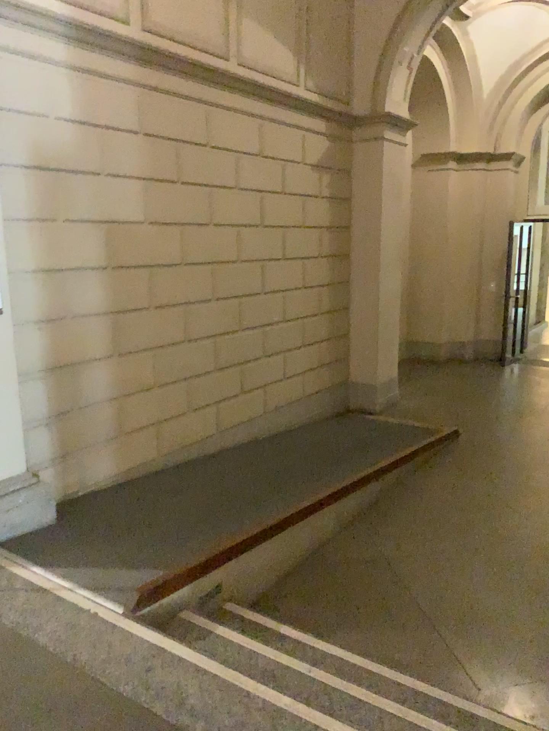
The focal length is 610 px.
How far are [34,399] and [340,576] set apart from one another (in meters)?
2.01

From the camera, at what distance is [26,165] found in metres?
3.28

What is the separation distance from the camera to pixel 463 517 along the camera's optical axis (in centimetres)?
424

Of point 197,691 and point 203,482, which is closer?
point 197,691

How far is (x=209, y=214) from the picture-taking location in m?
4.57

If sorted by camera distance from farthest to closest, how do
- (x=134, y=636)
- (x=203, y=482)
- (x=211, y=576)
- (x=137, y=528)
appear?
(x=203, y=482)
(x=137, y=528)
(x=211, y=576)
(x=134, y=636)

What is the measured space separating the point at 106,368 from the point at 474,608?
2570 mm

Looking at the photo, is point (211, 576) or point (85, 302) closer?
point (211, 576)

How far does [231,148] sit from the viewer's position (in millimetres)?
4695

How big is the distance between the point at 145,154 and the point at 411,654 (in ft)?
10.9

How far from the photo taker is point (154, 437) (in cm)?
435

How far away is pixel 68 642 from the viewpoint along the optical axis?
2.34m

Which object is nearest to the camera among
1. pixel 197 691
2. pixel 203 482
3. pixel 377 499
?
pixel 197 691

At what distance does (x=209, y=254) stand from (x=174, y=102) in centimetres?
107

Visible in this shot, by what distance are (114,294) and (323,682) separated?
260 cm

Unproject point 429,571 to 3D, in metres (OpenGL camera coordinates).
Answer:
(0.89, -1.21, -3.56)

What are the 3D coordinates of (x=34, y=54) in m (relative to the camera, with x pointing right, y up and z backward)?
(-1.29, 1.66, -3.27)

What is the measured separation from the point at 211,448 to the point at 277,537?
1590 millimetres

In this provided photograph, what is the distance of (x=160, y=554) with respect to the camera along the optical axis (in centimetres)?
304

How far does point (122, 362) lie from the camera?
13.2ft

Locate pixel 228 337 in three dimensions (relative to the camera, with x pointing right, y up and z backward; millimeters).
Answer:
(-377, 212, -4906)

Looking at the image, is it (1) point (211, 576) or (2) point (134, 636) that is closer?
(2) point (134, 636)

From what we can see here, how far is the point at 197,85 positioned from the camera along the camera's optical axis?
171 inches
